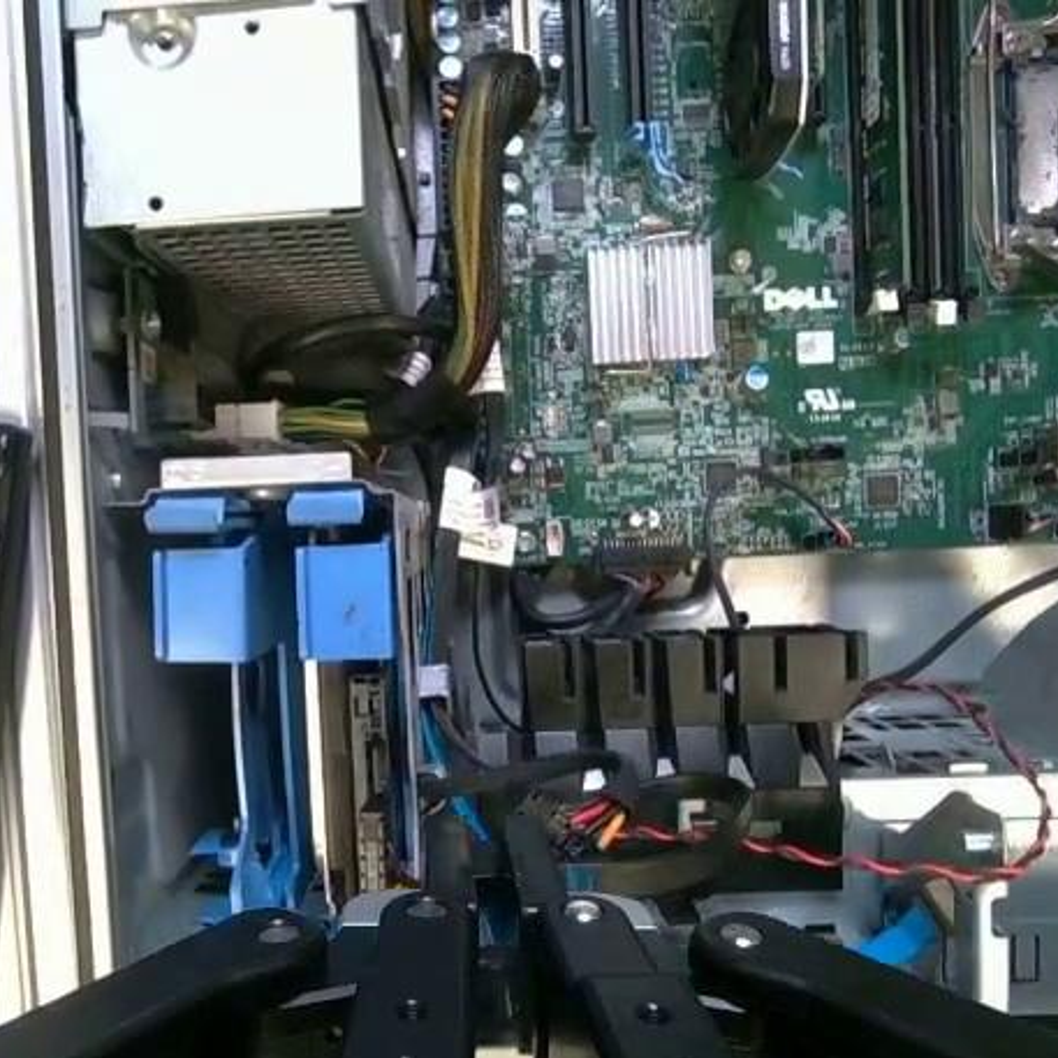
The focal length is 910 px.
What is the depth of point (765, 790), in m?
0.261
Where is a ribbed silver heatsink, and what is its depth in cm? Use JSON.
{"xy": [651, 288], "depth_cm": 32.9}
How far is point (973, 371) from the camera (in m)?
0.330
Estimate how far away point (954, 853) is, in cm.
20.6
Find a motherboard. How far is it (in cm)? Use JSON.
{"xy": [829, 244], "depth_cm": 33.2}
